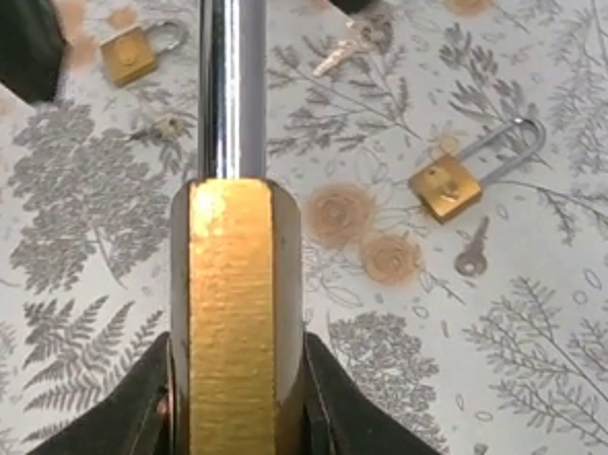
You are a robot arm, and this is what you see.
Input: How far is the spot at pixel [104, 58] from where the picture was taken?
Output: 537 millimeters
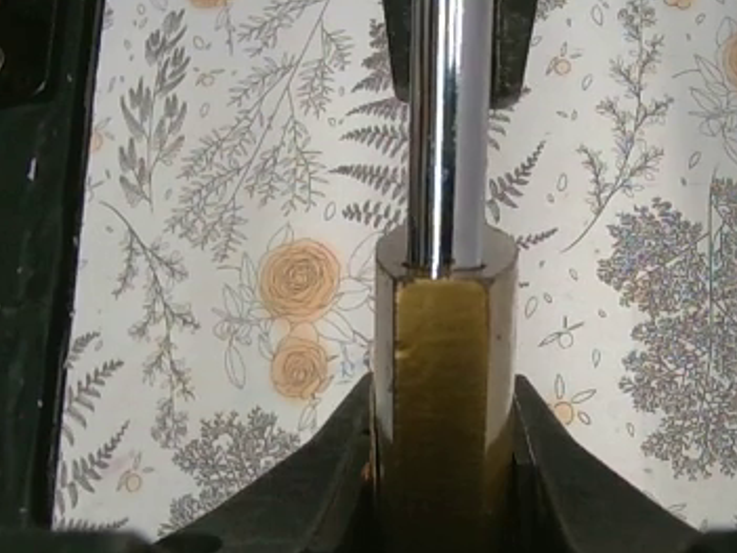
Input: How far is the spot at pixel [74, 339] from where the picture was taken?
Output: 407 millimeters
